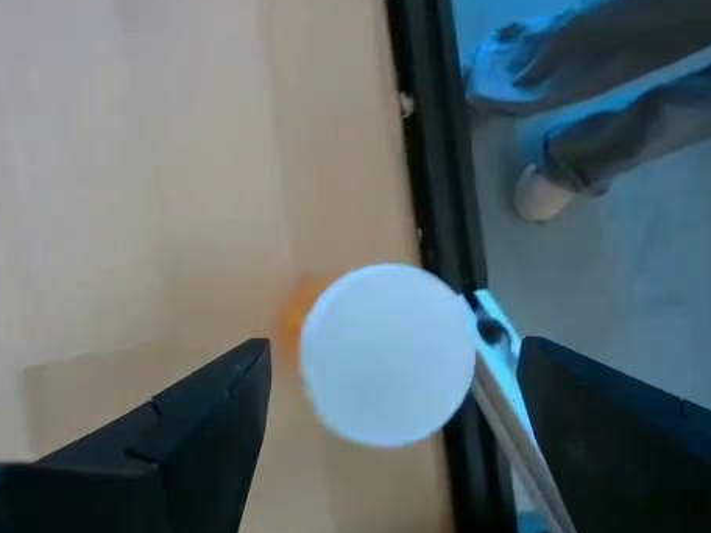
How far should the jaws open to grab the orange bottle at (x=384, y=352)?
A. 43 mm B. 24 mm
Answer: A.
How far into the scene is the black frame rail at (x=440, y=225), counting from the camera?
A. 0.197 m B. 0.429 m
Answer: A.
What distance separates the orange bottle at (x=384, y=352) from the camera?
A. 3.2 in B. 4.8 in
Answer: B.
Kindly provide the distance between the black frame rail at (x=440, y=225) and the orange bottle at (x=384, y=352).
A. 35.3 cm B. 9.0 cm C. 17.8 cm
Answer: B.
